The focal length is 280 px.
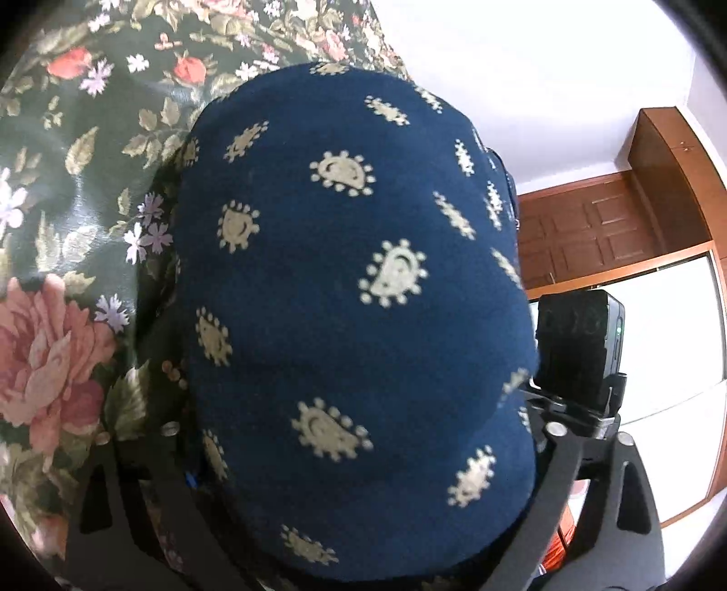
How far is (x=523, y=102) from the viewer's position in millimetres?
1119

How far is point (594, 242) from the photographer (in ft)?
4.975

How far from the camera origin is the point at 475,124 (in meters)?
1.349

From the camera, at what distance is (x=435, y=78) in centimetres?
105.6

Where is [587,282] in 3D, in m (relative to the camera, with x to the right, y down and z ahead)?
(1.094, -0.051, 1.050)

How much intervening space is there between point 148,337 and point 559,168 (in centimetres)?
248.0

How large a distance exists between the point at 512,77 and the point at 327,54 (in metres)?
1.401

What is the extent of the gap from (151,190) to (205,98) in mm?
40

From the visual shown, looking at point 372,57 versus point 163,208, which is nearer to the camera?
point 163,208

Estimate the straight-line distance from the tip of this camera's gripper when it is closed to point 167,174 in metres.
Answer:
0.117

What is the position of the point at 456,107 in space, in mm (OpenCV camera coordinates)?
(505, -1023, 1236)

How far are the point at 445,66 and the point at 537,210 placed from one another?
134.8 centimetres

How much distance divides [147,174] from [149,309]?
1.79 inches

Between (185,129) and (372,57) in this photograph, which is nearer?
(185,129)

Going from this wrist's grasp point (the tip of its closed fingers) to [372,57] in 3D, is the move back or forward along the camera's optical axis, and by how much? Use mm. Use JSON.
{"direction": "forward", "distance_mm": 172}

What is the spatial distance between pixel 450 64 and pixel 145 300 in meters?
1.494

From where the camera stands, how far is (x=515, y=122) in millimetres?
1297

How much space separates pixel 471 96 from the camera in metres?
1.147

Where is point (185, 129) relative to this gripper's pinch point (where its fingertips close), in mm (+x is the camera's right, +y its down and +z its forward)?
(-64, -93, -59)

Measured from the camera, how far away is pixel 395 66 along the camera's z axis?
34.3cm

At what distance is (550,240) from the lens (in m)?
1.713

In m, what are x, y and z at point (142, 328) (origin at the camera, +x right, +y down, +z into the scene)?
(-0.070, 0.011, 0.066)

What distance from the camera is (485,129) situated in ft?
4.537
